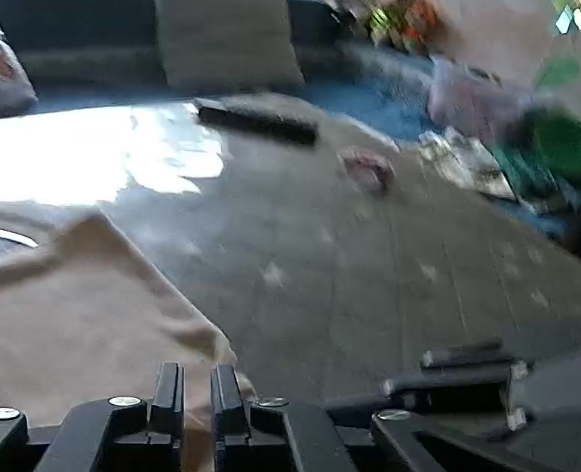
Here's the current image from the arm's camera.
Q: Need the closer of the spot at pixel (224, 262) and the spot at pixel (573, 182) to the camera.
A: the spot at pixel (224, 262)
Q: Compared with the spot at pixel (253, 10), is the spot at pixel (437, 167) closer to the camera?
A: yes
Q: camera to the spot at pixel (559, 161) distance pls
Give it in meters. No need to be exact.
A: 1.9 metres
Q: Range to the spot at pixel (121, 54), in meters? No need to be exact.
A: 2.0 metres
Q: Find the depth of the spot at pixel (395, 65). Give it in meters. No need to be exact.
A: 2.3 metres
